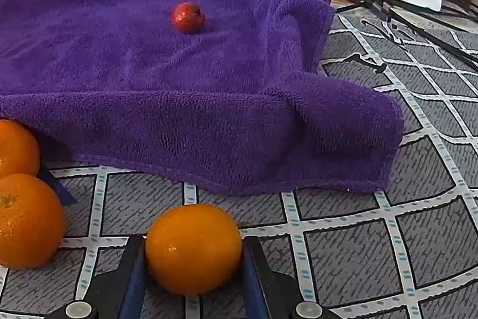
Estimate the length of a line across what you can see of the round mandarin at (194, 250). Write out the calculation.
True size ~ 2.9 cm
Endpoints: (180, 206), (207, 292)
Size in the image = sqrt((207 - 180)**2 + (292 - 206)**2) = 90 px
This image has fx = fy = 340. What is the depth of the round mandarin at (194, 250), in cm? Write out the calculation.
Distance from the camera = focal length * true size / size in the image = 340 * 2.9 / 90 = 11.0 cm
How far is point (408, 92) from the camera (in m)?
0.167
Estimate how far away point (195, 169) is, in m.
0.148
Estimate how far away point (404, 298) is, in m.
0.104
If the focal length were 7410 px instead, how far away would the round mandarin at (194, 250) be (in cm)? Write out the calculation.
Distance from the camera = focal length * true size / size in the image = 7410 * 2.9 / 90 = 238.8 cm
